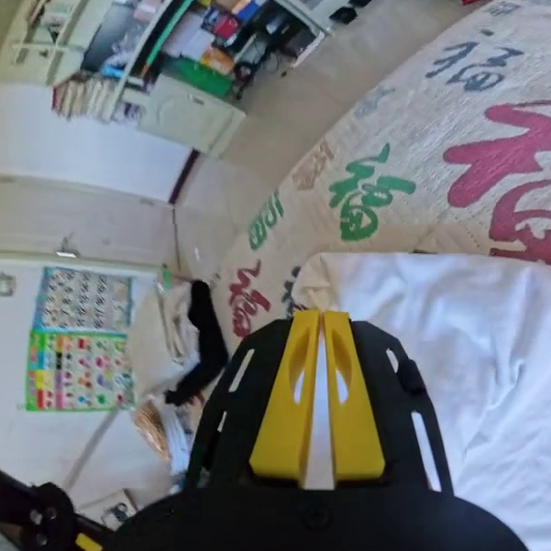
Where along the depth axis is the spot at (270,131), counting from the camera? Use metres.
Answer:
1.381 metres
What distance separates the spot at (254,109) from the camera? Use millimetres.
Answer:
1612 millimetres
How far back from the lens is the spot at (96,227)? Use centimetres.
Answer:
196.3 centimetres
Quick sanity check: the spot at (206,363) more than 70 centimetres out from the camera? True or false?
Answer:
false
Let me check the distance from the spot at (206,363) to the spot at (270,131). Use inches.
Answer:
53.1 inches
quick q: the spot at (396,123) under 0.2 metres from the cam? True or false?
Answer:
false
